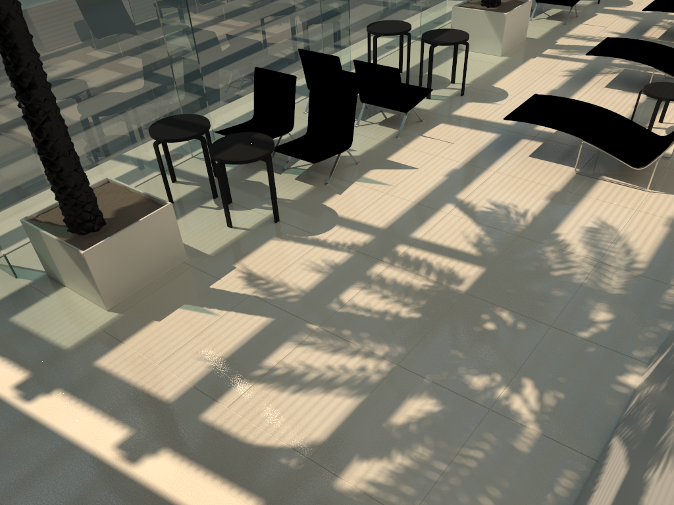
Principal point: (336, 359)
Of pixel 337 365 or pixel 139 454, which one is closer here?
pixel 139 454

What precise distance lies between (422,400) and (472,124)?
511 centimetres

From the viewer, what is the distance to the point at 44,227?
5282 millimetres

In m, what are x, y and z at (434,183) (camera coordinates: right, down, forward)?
(1.14, -2.07, 6.76)

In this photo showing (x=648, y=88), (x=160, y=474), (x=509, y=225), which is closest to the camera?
(x=160, y=474)

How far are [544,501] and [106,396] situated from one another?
11.0 ft

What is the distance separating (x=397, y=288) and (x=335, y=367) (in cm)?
117

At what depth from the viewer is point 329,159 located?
733 cm

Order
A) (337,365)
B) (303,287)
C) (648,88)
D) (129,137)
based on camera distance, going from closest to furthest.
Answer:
(337,365)
(303,287)
(129,137)
(648,88)

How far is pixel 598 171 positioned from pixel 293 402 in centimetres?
487

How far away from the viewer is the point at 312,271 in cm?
564

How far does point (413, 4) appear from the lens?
10.1m

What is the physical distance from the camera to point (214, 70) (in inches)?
287

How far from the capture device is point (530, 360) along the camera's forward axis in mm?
4638

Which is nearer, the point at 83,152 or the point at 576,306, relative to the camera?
the point at 576,306

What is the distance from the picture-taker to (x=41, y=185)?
6118 millimetres

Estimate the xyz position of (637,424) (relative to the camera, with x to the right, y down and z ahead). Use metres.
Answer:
(1.82, 0.40, 3.48)

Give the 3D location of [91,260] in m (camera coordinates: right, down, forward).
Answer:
(-2.13, -0.86, 4.98)

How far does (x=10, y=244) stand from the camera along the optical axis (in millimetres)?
6100

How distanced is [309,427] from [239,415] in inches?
21.6

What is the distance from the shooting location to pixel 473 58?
9.74 m

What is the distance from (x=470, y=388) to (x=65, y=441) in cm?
308

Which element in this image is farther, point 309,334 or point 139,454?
point 309,334
